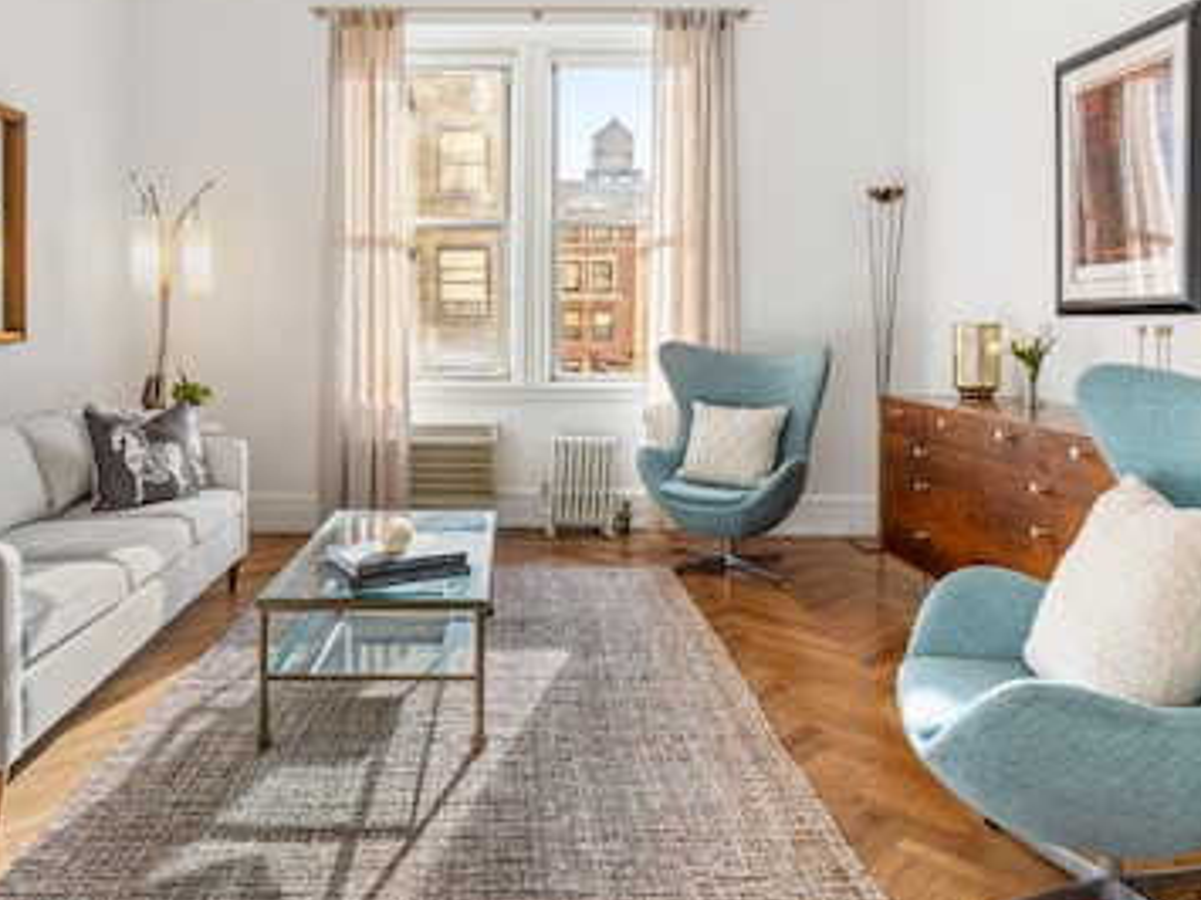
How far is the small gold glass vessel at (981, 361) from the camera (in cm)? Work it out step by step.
Edges: (978, 320), (978, 400)
Actual size ≈ 32.9 cm
Apparent size = 400 - 320 = 80 px
Focal length ≈ 1020 px
Distance = focal length * actual size / apparent size = 1020 * 32.9 / 80 = 419.5 cm
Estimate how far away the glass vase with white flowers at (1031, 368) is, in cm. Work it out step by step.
Edges: (1050, 326), (1028, 407)
Actual size ≈ 32.8 cm
Apparent size = sqrt((1050 - 1028)^2 + (407 - 326)^2) = 84 px
Distance = focal length * actual size / apparent size = 1020 * 32.8 / 84 = 398.3 cm
